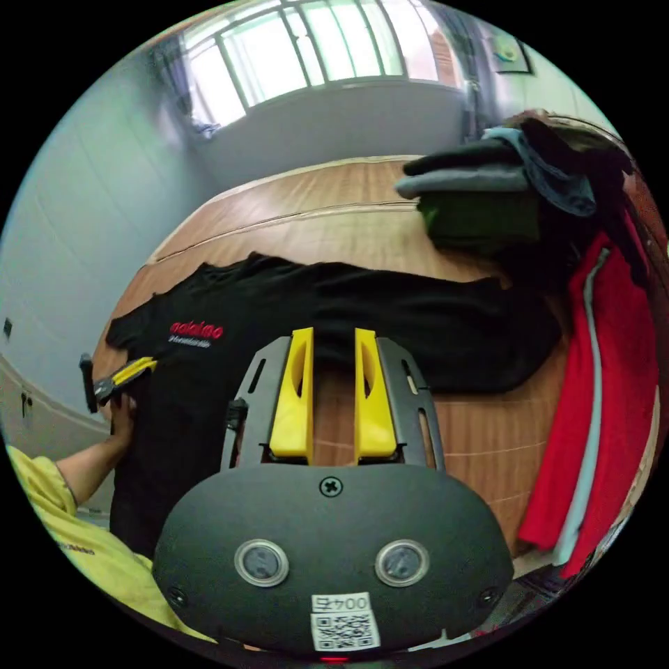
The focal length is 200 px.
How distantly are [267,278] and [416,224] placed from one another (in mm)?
396

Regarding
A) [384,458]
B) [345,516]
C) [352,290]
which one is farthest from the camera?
[352,290]

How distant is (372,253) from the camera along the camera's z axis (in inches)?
15.66

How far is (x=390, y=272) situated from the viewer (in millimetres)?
330

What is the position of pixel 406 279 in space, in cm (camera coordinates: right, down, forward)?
(13.2, -10.7, 31.9)

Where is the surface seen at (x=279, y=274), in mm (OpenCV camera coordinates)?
(-118, -150, 415)

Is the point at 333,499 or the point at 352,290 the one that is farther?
the point at 352,290

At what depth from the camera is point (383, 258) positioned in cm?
38.3

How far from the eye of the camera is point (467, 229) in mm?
317

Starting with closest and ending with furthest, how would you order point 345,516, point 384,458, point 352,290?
1. point 345,516
2. point 384,458
3. point 352,290

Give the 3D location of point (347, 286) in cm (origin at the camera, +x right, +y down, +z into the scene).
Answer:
(2.9, -9.8, 34.5)

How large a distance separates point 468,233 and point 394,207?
0.855 ft

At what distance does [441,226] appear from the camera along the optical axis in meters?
0.341

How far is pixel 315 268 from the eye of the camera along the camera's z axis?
1.238 ft

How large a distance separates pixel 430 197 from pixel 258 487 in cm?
52.1

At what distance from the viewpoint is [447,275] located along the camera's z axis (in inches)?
13.00

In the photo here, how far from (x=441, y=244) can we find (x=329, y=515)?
484mm

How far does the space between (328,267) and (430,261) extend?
0.694 feet

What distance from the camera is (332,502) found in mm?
40

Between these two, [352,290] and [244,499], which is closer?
[244,499]

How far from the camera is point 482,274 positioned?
315mm

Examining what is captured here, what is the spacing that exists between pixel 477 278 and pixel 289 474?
0.435m
